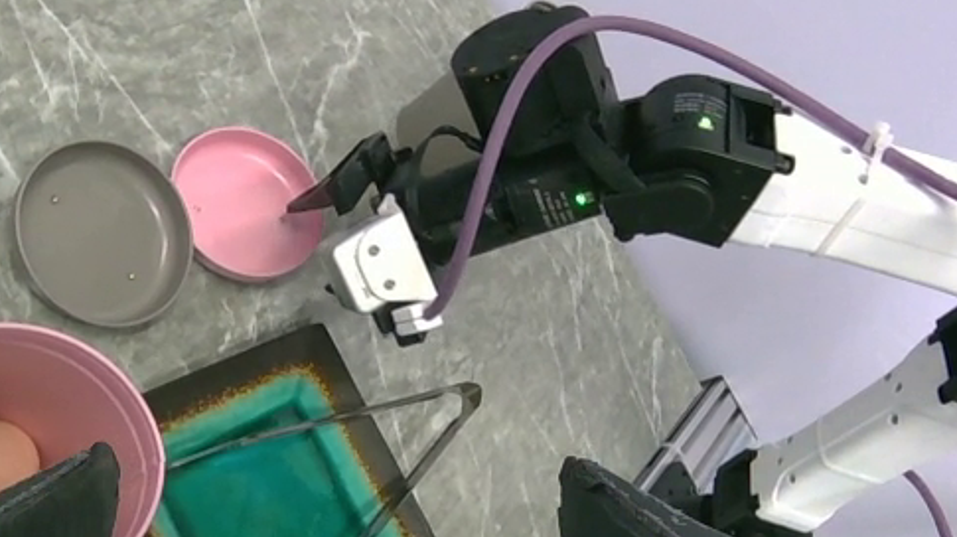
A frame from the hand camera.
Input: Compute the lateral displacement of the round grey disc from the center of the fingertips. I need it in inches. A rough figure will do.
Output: 6 left
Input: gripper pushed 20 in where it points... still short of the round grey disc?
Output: No
